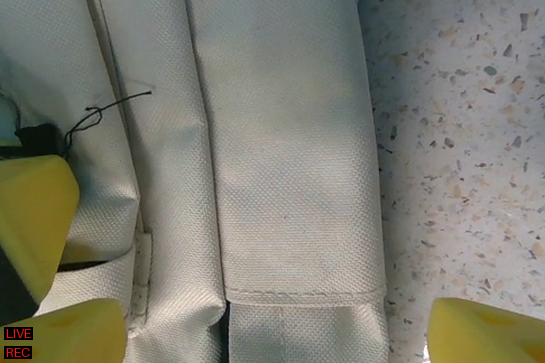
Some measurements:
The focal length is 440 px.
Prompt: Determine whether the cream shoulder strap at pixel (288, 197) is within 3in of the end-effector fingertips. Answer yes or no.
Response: yes

